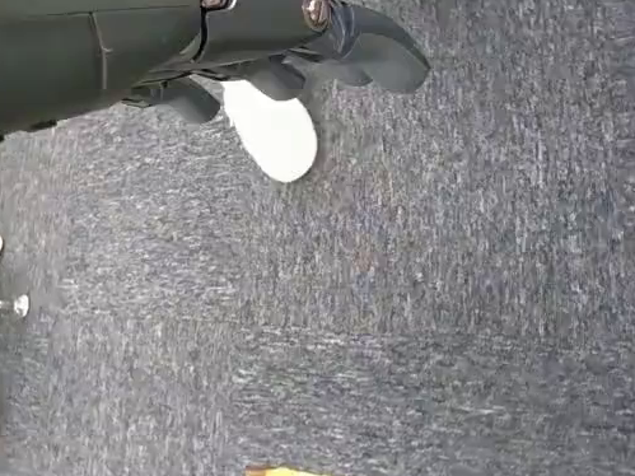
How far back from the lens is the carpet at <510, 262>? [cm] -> About 59.8 centimetres
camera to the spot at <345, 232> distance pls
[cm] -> About 71.3 centimetres
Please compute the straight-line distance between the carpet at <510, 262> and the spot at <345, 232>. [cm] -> About 20.4 centimetres
